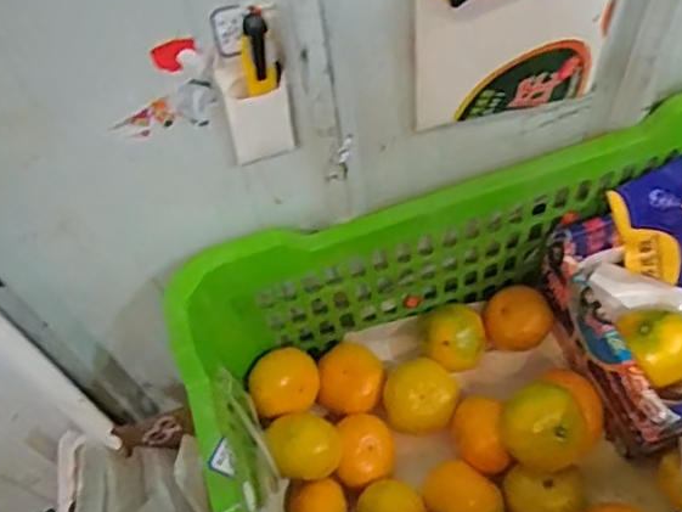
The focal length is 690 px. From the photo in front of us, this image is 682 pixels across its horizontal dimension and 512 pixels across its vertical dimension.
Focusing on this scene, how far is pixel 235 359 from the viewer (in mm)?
570

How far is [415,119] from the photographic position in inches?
17.56

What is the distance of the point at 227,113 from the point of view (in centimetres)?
38.4

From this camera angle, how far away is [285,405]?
1.861 feet

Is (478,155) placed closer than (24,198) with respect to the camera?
No

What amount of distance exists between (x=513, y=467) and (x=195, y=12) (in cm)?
40.7

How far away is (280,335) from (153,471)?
0.486 ft

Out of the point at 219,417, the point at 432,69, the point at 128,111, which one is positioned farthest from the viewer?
the point at 219,417

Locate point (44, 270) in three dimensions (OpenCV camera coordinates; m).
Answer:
(-0.184, 0.009, 0.437)

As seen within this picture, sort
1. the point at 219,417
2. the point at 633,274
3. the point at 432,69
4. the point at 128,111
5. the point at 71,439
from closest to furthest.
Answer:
the point at 128,111 → the point at 432,69 → the point at 219,417 → the point at 71,439 → the point at 633,274

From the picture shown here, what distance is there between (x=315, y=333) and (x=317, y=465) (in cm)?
12.5

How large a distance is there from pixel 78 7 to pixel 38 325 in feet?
0.782

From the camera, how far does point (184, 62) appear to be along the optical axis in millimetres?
352

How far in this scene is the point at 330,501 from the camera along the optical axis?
0.537 metres

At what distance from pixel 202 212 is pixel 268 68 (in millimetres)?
134

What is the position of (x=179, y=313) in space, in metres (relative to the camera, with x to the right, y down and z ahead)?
(-0.106, 0.038, 0.459)

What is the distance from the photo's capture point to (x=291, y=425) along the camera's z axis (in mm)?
515

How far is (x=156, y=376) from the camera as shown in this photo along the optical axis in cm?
63.8

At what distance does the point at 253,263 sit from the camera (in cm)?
48.1

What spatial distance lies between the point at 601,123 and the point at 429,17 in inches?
7.93

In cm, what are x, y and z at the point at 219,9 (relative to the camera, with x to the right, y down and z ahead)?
(-5.8, -11.8, 33.5)

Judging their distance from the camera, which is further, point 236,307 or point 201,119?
point 236,307

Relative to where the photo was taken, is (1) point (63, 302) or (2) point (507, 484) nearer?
(1) point (63, 302)
